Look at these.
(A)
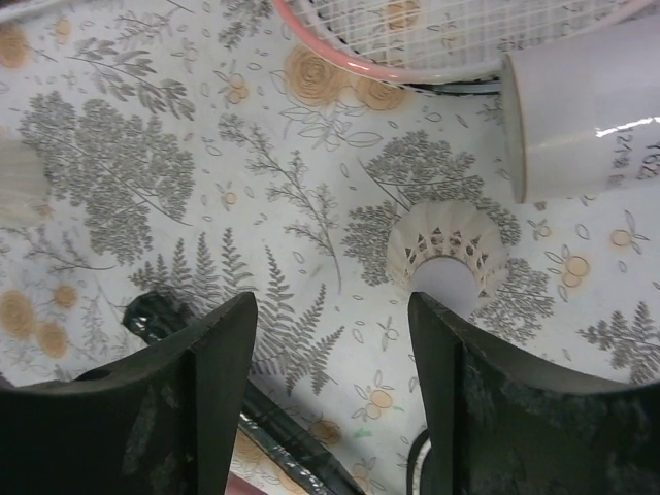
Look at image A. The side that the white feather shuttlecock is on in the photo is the left.
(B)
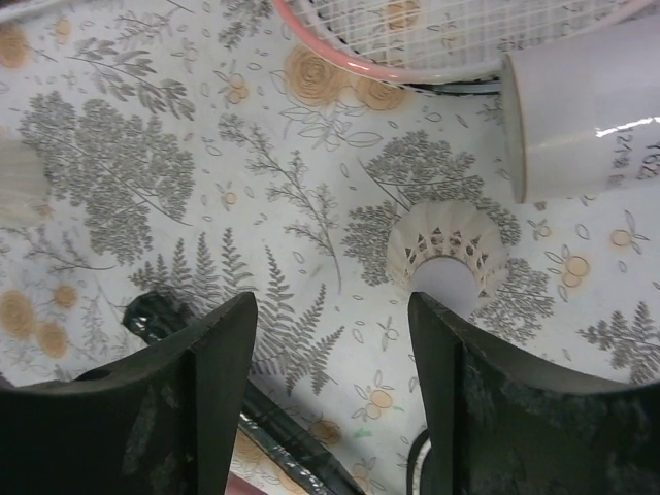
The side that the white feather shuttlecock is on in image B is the left.
